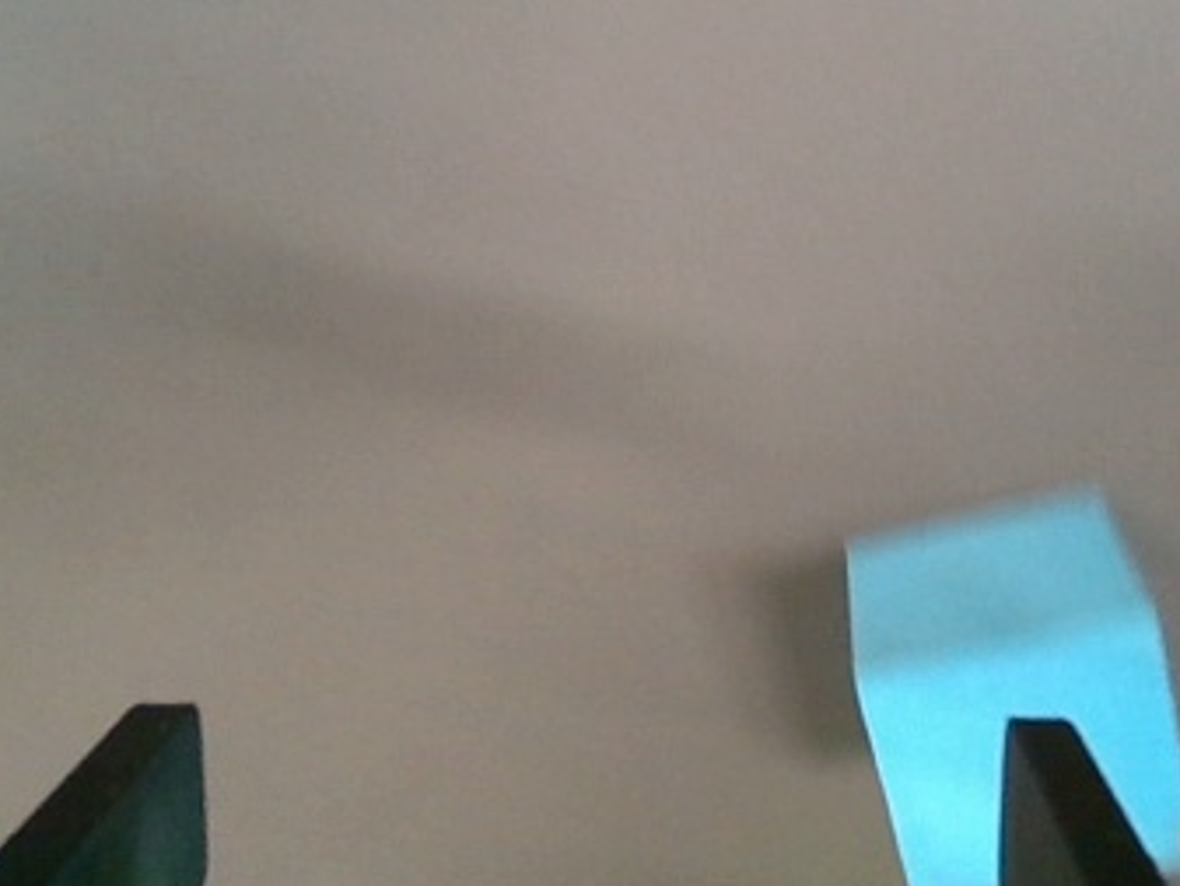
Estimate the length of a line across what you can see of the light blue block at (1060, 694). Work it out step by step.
Actual size ≈ 6.1 cm
Opposite edges: (868, 731), (1167, 674)
Size in pixels = sqrt((1167 - 868)^2 + (731 - 674)^2) = 304 px
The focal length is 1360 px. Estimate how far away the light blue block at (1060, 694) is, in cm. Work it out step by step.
Distance = focal length * actual size / size in pixels = 1360 * 6.1 / 304 = 27.3 cm
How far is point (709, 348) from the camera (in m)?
0.320
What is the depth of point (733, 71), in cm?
30.1
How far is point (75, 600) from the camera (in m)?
0.350
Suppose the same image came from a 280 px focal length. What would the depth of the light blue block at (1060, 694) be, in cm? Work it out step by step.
Distance = focal length * actual size / size in pixels = 280 * 6.1 / 304 = 5.6 cm
